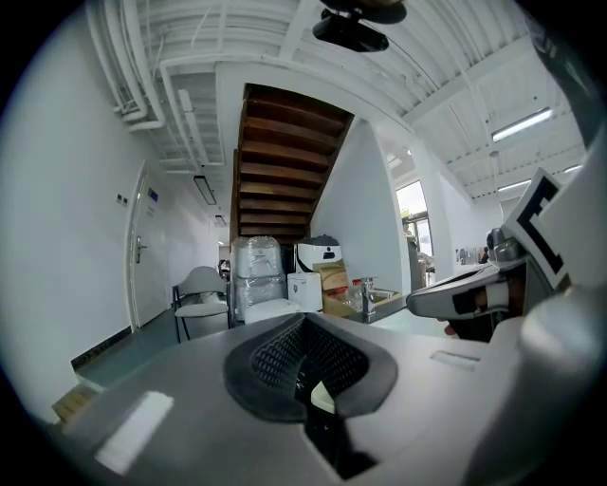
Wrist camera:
Straight-line distance, the point at [188, 183] to the tap located at [365, 297]: 3.74 meters.
Of the tap located at [365, 297] and the point at [413, 272], the shallower in depth is the tap located at [365, 297].
A string stretched from the point at [433, 224] to the point at [399, 156] would measure 1.78 meters.
The distance between the lens and the point at [399, 156] is 2.35 meters.
The point at [352, 286] has a depth from the camera of 1.44 meters.
The distance from the camera to the point at [433, 224] is 1.49 meters.
From the viewpoint, the point at [188, 183] is farther than the point at [226, 120] by approximately 1.28 meters.
The photo places the point at [366, 320] at a depth of 0.55 meters.
